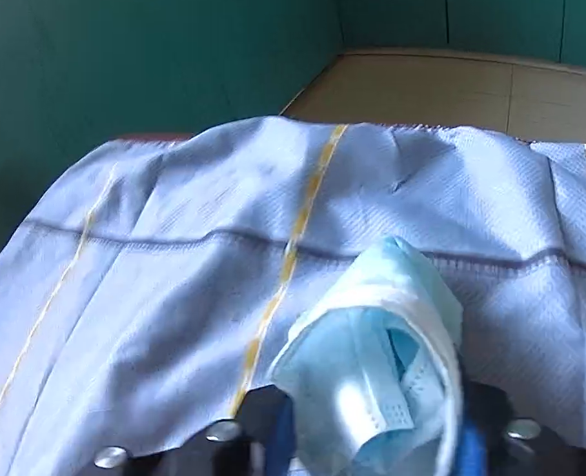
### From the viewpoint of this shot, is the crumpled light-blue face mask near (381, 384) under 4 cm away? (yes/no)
No

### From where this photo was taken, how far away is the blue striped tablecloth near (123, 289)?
Approximately 20.1 cm.

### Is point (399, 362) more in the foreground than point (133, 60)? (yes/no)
Yes

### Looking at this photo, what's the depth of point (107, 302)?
Somewhere near 19.8 cm.

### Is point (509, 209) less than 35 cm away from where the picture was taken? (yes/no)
Yes

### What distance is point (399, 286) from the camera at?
I'd say 10.6 cm.

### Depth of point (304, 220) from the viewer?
18.4 cm or so.

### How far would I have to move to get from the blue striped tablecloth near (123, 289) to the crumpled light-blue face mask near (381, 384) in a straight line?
Best guess: 15.8 cm.

